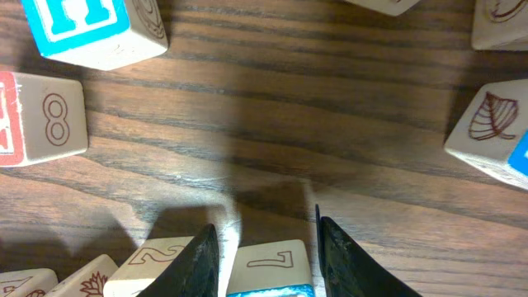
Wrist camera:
Input: up or down, tool frame, gripper line to the pale block at 270,273, how far
Output: down by 0.4 inches
